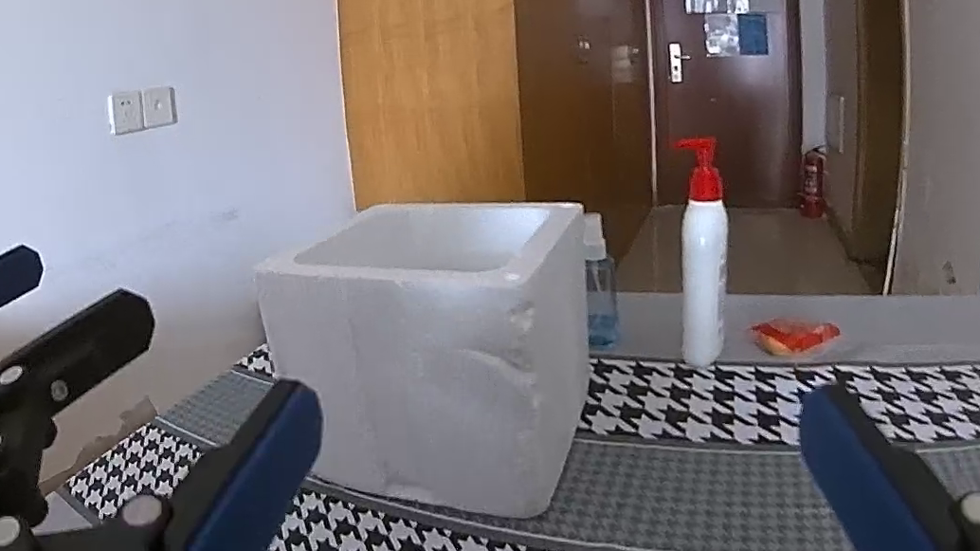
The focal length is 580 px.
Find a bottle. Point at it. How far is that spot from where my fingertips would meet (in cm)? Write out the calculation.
Where the fingertips would meet: pixel (564, 378), depth ≈ 12.9 cm
Bottle: pixel (702, 238), depth ≈ 47.0 cm
Ahead = object depth − fingertip depth = 47.0 − 12.9 = 34.1 cm
Right of the fingertips ≈ 11.7 cm
Down from the fingertips ≈ -2.0 cm
Total distance = √(ahead² + right² + down²) = √(34.1² + 11.7² + (-2.0)²) = 36.1 cm
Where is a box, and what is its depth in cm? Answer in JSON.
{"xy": [434, 324], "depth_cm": 29.6}
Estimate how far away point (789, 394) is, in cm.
43.4
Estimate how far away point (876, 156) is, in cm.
254.6
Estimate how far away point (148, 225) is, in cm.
103.9
